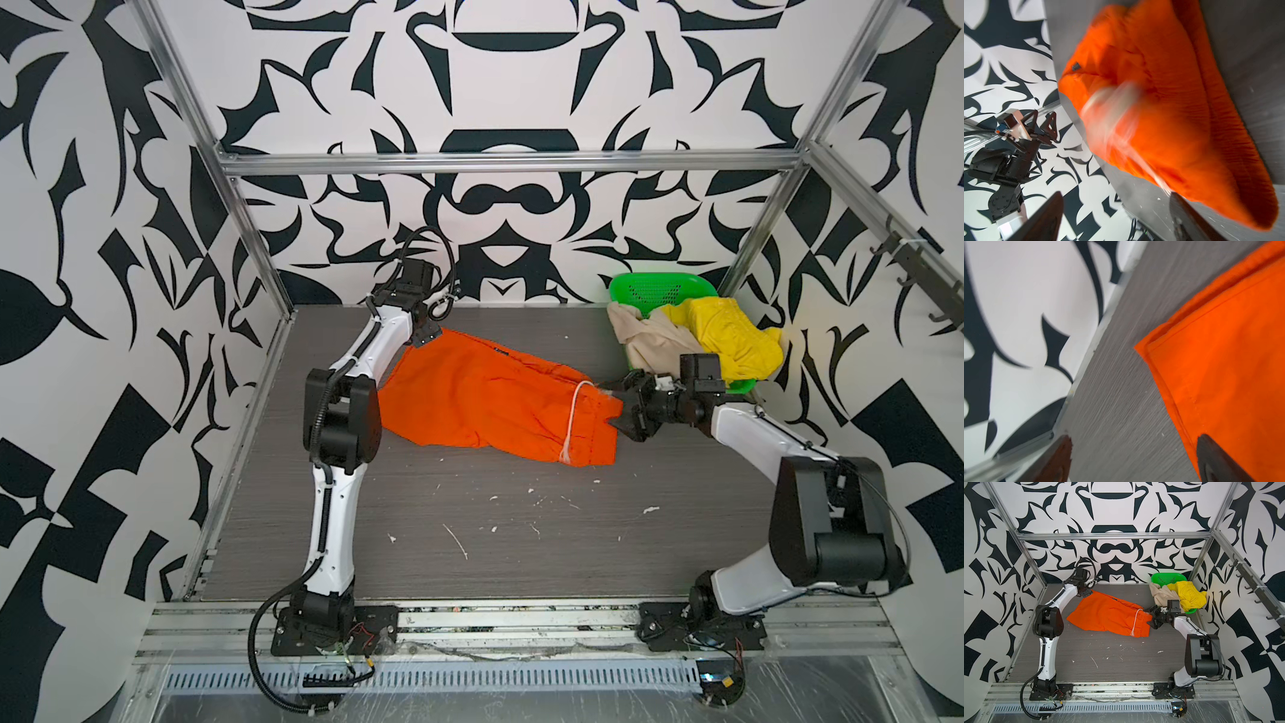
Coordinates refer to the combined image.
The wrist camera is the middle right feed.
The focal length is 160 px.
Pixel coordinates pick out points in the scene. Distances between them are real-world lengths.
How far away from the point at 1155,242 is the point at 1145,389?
0.17m

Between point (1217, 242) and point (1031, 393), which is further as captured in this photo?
point (1031, 393)

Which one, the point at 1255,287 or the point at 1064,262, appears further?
the point at 1064,262

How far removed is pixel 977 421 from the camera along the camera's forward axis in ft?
0.90

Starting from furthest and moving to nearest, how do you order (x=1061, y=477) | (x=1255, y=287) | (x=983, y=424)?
(x=983, y=424) > (x=1255, y=287) > (x=1061, y=477)

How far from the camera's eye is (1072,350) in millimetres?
300

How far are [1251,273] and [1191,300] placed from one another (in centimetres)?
5.5

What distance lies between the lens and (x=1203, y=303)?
163 millimetres

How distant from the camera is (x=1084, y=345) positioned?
0.31 metres

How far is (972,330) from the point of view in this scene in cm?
18.4

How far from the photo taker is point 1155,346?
0.19 meters

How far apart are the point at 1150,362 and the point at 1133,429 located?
0.10m

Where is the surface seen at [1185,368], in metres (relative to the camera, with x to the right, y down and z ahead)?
(0.068, 0.007, 0.179)

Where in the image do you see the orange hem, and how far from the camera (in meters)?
(1171, 399), 0.196 meters

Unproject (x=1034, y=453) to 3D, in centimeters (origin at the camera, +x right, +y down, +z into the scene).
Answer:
(-21.9, 20.8, 42.4)

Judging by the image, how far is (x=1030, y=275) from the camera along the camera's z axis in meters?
0.18

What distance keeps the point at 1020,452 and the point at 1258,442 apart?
466mm

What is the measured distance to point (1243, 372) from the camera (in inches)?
5.86
